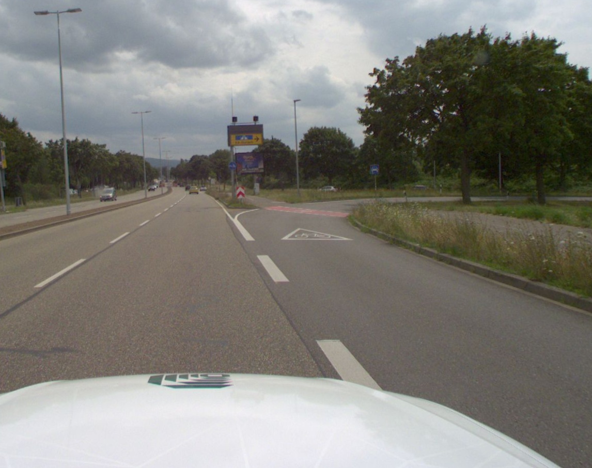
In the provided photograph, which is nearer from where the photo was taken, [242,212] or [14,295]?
[14,295]

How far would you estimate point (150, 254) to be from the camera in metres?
10.8

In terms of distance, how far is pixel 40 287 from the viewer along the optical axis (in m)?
7.10

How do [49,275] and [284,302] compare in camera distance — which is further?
[49,275]

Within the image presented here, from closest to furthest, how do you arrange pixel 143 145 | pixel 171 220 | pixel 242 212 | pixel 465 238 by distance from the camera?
1. pixel 465 238
2. pixel 171 220
3. pixel 242 212
4. pixel 143 145

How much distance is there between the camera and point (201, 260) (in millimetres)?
10185

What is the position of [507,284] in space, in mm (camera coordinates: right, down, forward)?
(2973, 695, 8424)

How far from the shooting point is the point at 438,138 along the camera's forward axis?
1407 inches

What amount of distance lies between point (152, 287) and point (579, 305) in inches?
216

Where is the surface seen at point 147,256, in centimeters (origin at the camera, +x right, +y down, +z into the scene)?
(-322, 51, 1044)

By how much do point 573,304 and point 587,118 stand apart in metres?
42.0

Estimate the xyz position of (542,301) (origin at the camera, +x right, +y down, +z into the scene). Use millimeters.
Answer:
(2931, 793, 7226)

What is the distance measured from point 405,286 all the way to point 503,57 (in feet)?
109

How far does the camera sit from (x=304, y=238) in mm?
14665

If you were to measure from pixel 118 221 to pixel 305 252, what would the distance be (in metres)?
12.1

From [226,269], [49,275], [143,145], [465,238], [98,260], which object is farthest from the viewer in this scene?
[143,145]

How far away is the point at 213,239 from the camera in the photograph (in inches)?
551

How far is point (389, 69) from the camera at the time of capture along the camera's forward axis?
1537 inches

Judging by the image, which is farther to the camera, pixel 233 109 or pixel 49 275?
pixel 233 109

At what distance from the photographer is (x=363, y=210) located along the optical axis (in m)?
21.4

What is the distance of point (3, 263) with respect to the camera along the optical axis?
9.22 m

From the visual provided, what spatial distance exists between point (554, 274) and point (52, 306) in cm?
697

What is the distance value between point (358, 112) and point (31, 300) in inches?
1608
